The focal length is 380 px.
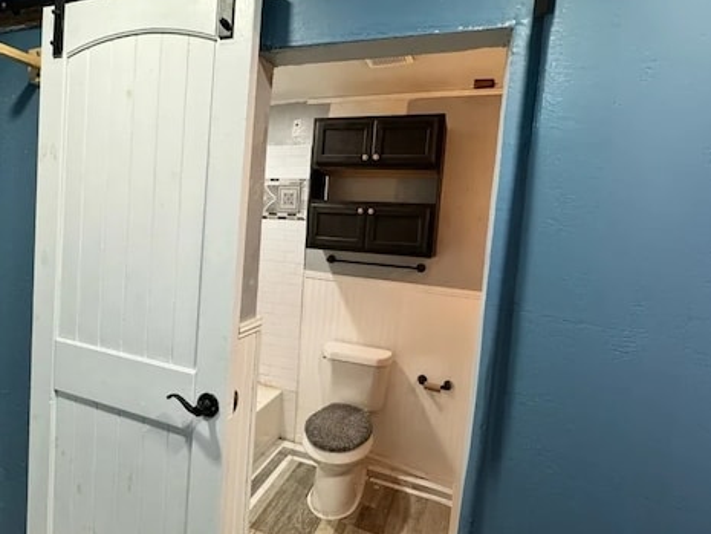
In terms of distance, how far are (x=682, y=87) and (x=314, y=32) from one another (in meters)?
0.79

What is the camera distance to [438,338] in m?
2.32

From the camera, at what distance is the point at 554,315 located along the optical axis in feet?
2.87

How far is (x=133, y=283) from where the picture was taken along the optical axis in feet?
3.30

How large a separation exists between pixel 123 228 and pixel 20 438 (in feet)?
3.22

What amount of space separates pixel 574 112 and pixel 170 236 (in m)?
0.98

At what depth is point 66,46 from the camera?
40.7 inches

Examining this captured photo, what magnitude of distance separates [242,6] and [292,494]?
7.51ft

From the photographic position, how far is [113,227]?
101 cm

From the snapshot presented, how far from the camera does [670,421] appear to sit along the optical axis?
828 mm

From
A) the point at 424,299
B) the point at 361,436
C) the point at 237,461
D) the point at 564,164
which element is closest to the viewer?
the point at 564,164

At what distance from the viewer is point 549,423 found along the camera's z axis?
0.89m

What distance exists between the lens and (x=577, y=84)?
84 cm

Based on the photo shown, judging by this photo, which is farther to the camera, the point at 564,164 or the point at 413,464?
the point at 413,464

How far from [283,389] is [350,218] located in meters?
1.27

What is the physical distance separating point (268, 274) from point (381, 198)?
0.94 metres

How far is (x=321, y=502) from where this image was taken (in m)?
2.02

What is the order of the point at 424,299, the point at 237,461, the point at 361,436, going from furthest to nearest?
the point at 424,299 > the point at 361,436 > the point at 237,461

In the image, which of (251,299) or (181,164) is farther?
(251,299)

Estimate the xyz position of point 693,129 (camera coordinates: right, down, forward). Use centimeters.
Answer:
(63, -26, 79)

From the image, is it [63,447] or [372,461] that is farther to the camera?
[372,461]

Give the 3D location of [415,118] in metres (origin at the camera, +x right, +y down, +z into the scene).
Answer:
(0.30, -0.80, 2.08)

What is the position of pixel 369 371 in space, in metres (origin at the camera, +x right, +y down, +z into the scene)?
(0.06, 0.61, 2.29)
